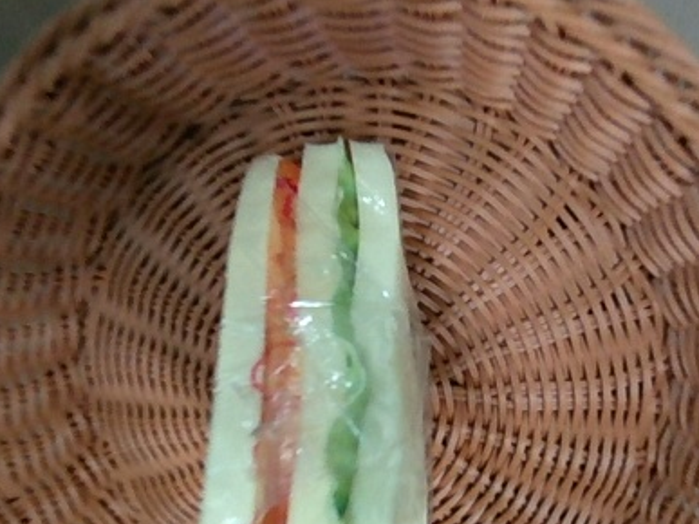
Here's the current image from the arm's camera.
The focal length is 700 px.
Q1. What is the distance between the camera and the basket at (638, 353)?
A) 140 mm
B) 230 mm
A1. B

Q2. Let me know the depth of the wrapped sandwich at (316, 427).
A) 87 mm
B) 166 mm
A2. B

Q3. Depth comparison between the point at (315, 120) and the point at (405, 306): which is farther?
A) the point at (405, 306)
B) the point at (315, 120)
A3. B

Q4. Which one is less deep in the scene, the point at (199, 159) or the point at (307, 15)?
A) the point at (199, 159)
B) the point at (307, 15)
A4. B

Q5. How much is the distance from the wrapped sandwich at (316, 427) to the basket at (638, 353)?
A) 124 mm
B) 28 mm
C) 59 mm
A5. A

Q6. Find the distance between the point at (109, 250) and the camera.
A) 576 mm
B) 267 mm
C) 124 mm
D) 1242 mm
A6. B

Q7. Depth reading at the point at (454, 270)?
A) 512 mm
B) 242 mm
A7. B

